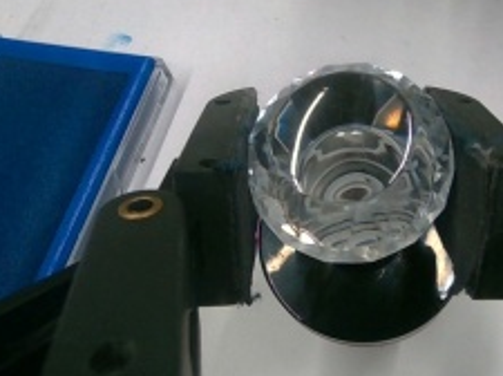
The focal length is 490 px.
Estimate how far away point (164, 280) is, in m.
0.062
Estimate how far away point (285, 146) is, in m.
0.097
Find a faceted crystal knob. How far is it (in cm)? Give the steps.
Position in the image: (349, 137)
Opposite edges: (352, 66), (352, 262)
Size in the image = 262 - 66 = 196 px
Physical size ≈ 4.1 cm
Distance from the camera = focal length × physical size / size in the image = 490 × 4.1 / 196 = 10.2 cm
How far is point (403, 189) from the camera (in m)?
0.092
